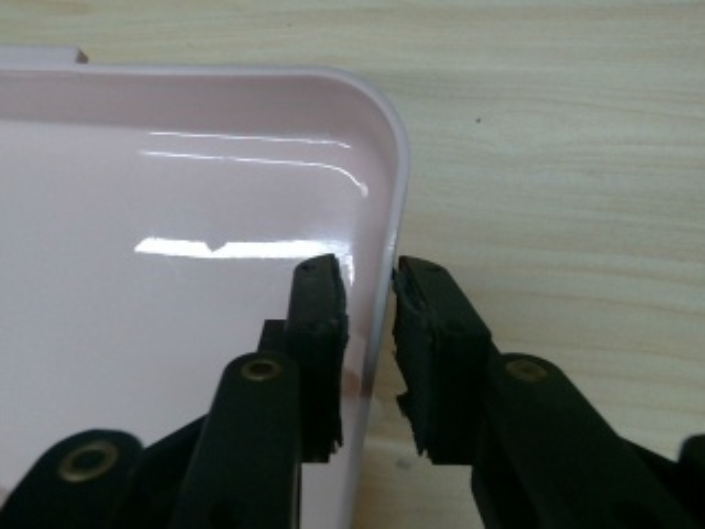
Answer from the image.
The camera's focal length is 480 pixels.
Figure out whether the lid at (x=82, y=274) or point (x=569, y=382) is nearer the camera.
Point (x=569, y=382).
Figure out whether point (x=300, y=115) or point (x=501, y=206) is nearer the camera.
Point (x=300, y=115).
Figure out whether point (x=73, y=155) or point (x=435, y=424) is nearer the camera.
Point (x=435, y=424).
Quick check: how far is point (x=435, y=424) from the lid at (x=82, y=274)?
Roughly 15 cm.
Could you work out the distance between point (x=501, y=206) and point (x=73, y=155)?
Roughly 17 cm.
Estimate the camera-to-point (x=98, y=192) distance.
Roughly 18 cm.
